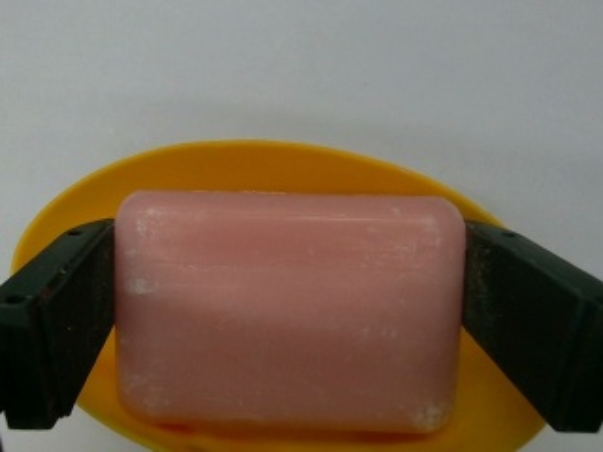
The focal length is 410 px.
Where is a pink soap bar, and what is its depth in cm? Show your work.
Location: (287, 317)
Edge pixels: (117, 307), (460, 315)
Apparent size = sqrt((460 - 117)**2 + (315 - 307)**2) = 343 px
Actual size ~ 6.9 cm
Distance from the camera = focal length * actual size / apparent size = 410 * 6.9 / 343 = 8.2 cm
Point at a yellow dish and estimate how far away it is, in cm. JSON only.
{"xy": [496, 420], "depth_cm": 7.4}
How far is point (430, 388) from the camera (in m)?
0.08
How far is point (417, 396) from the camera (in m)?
0.08
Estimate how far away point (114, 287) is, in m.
0.09
